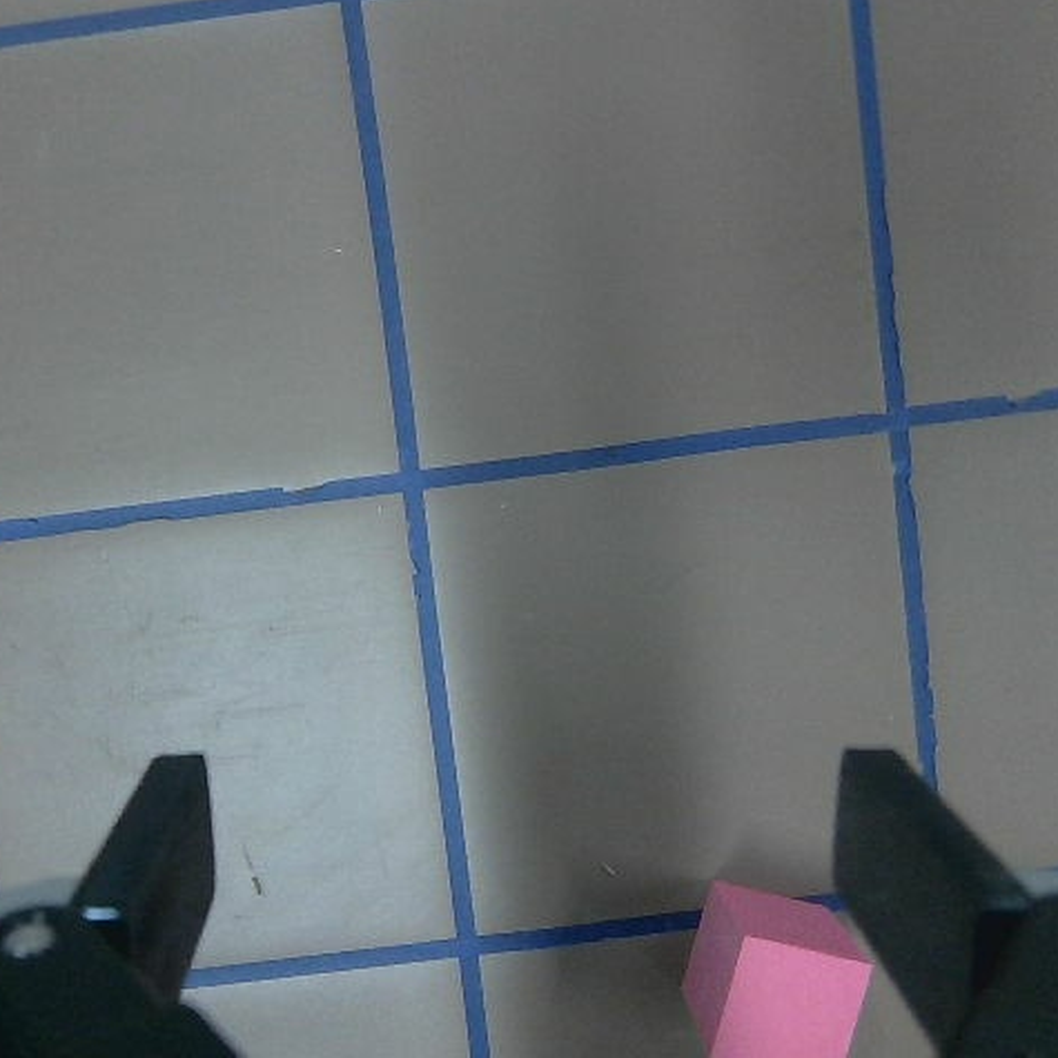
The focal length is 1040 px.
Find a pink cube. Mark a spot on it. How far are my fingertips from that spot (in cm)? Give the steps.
Where the fingertips would meet: pixel (522, 773), depth ≈ 15.9 cm
Pink cube: pixel (778, 974), depth ≈ 46.3 cm
Ahead = object depth − fingertip depth = 46.3 − 15.9 = 30.4 cm
Right of the fingertips ≈ 13.6 cm
Down from the fingertips ≈ 16.4 cm
Distance = √(ahead² + right² + down²) = √(30.4² + 13.6² + 16.4²) = 37.1 cm
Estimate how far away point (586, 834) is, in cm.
52.0
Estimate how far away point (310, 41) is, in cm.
49.7
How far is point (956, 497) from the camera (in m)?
0.508
